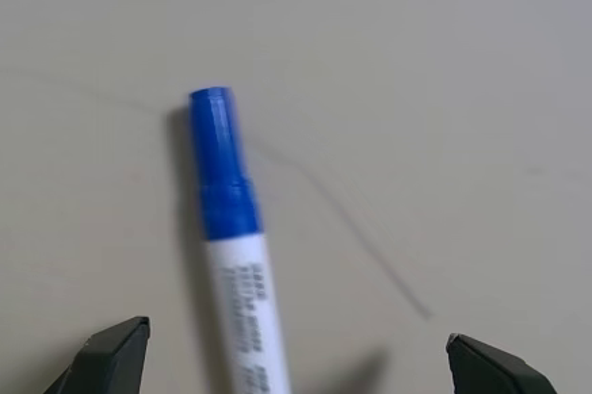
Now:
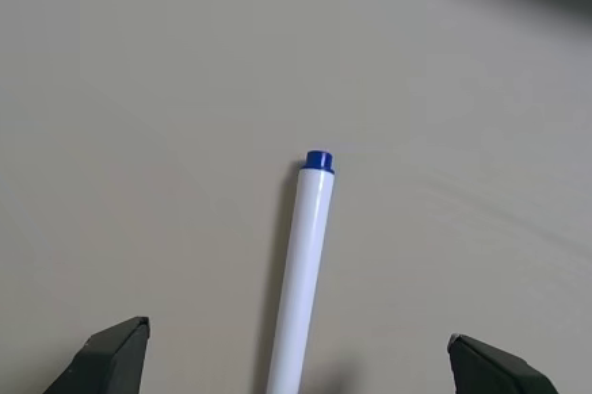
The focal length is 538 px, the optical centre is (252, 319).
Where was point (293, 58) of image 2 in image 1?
out of view
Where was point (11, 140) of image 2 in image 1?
out of view
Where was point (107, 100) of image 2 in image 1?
out of view
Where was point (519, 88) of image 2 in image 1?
out of view
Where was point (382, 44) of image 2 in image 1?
out of view
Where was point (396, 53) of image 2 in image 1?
out of view
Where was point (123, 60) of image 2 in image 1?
out of view
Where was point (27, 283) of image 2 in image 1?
out of view
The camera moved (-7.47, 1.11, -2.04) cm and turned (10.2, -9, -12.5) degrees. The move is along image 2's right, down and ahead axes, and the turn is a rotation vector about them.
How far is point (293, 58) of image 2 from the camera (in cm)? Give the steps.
Match in image 1: out of view, so can't triangulate
Depth by eye ≈ 15.6 cm
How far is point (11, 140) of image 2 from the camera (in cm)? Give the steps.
Match in image 1: out of view, so can't triangulate
Depth by eye ≈ 15.6 cm
